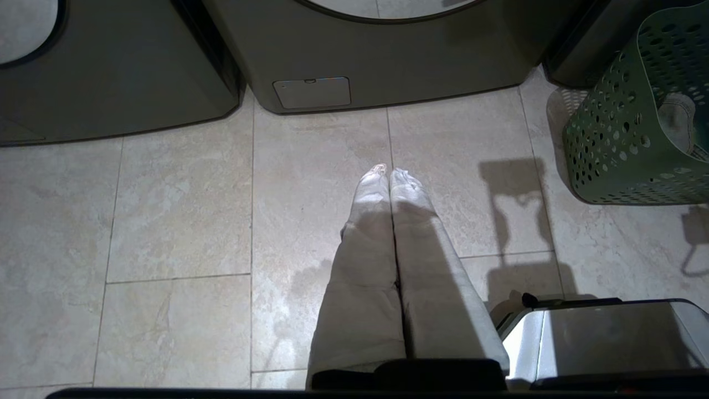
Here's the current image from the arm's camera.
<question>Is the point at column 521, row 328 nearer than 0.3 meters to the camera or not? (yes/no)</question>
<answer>No</answer>
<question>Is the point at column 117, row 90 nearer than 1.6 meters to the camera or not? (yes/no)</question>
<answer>Yes</answer>
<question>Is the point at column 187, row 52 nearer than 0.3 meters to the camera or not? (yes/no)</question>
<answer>No</answer>
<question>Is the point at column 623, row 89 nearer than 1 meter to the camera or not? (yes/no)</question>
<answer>Yes</answer>
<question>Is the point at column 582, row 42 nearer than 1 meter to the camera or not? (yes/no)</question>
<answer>Yes</answer>
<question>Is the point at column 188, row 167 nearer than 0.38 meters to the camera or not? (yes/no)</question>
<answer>No</answer>
